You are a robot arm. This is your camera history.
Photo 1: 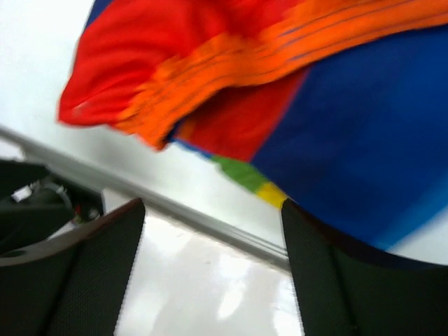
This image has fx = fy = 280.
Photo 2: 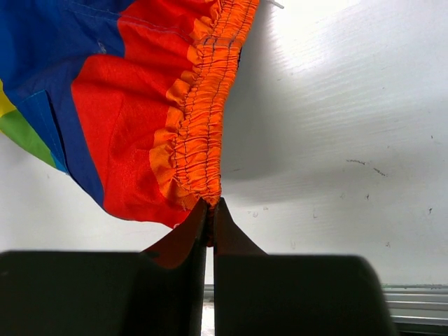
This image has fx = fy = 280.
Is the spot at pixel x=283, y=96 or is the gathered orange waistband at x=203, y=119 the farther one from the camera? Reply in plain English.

In this photo, of the spot at pixel x=283, y=96 and the gathered orange waistband at x=203, y=119, the more distant one is the spot at pixel x=283, y=96.

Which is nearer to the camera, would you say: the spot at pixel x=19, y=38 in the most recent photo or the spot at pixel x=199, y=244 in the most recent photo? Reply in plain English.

Out of the spot at pixel x=19, y=38 in the most recent photo and the spot at pixel x=199, y=244 in the most recent photo, closest to the camera is the spot at pixel x=199, y=244 in the most recent photo.

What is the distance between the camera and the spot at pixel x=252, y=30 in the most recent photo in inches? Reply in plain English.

The depth of the spot at pixel x=252, y=30 in the most recent photo is 9 inches.

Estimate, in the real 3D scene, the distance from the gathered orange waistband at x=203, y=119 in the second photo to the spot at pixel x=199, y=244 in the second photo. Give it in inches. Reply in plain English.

Straight-line distance, the gathered orange waistband at x=203, y=119 in the second photo to the spot at pixel x=199, y=244 in the second photo: 3 inches.

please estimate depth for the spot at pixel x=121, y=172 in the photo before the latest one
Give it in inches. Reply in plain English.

The z-distance from the camera to the spot at pixel x=121, y=172 in the photo before the latest one is 16 inches.

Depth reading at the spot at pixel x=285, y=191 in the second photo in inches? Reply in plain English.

Along the camera's viewing axis, the spot at pixel x=285, y=191 in the second photo is 11 inches out.

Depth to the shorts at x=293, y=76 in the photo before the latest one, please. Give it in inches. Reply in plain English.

From the lens, the shorts at x=293, y=76 in the photo before the latest one is about 9 inches away.

